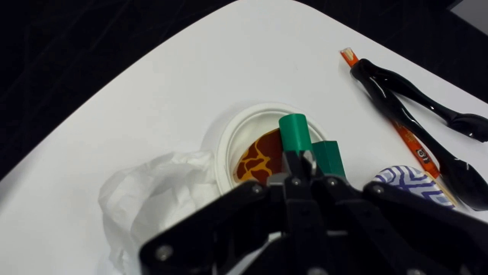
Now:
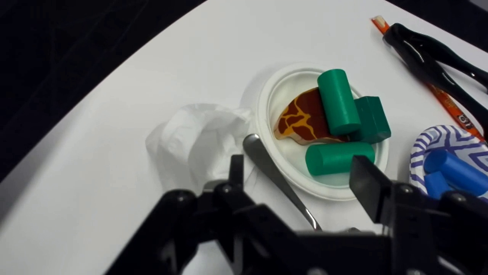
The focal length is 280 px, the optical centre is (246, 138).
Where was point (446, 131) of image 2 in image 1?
[400, 172]
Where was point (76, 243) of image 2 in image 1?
out of view
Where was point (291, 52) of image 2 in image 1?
[257, 89]
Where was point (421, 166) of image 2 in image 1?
hidden
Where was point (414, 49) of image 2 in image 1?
[377, 85]
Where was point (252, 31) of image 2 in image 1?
[219, 67]
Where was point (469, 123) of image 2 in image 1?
[426, 157]
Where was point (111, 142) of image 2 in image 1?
[63, 192]
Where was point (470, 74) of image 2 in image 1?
[430, 108]
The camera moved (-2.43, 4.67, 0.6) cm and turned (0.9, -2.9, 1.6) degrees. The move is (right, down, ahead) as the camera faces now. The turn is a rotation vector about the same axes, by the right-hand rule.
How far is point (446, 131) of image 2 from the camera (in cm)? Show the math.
Same point in image 1: (400, 172)
Lens distortion: small
With the camera's turn undone = (400, 172) rotated by (-0.9, 2.9, -1.6) degrees = (420, 173)
Disparity in y = 173 − 131 = 42 px
Pixels from centre = 173 − 138 = 35 px
Depth = (focal length × move down − pixels from centre × move ahead) ÷ disparity = (280 × 4.67 − 35 × 0.6) ÷ 42 = (1307.6 − 21) ÷ 42 = 1286.6 ÷ 42 = 30.6 cm
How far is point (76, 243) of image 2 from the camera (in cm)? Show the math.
Same point in image 1: out of view, so can't triangulate
Estimated depth ≈ 18.7 cm
